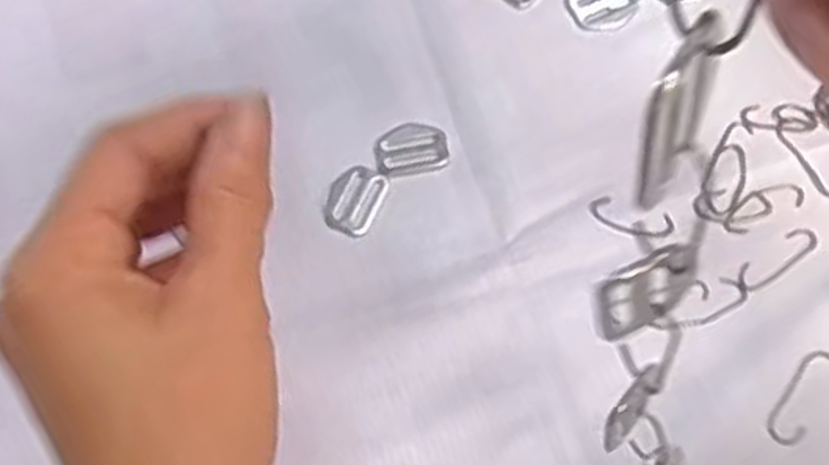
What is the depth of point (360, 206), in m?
0.459
